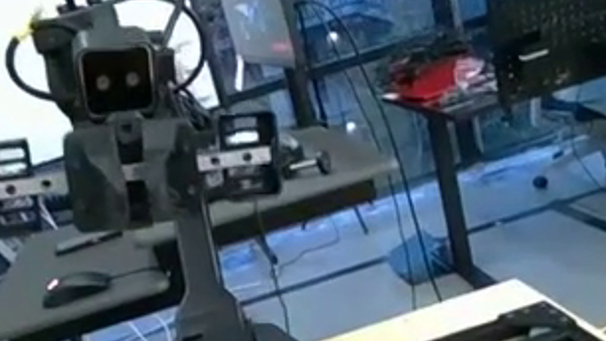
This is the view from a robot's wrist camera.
### How much distance separates the camera from pixel (547, 284)?
a) 377 centimetres
b) 180 centimetres
c) 260 centimetres
d) 546 centimetres
c

### Find which of pixel (105, 189) and pixel (347, 157) lies farther from the camera.
a) pixel (347, 157)
b) pixel (105, 189)
a

### Is it pixel (379, 240) or pixel (393, 82) that's closer to the camera?
a) pixel (379, 240)
b) pixel (393, 82)
b

### Distance of pixel (333, 276) from the lens?
a) 148 centimetres
b) 72 centimetres
c) 35 centimetres
d) 305 centimetres
d

### Does pixel (579, 163) lie beyond 200 centimetres of the camera?
a) No
b) Yes
b

